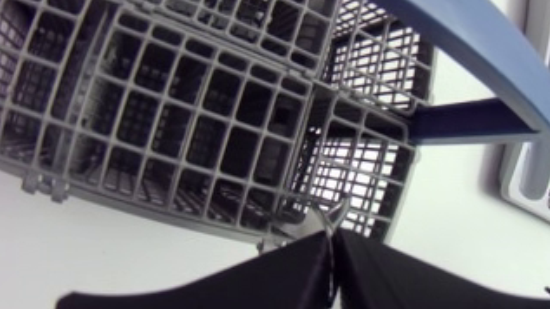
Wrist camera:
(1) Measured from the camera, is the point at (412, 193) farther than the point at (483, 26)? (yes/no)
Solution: yes
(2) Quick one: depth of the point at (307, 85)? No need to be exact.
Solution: ~0.17 metres
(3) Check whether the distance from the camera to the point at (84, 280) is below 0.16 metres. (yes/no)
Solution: no
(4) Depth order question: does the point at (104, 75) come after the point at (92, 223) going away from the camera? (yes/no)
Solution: no
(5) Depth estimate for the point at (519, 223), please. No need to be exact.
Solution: ~0.42 metres
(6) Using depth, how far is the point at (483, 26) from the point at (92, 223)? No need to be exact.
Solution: ~0.25 metres
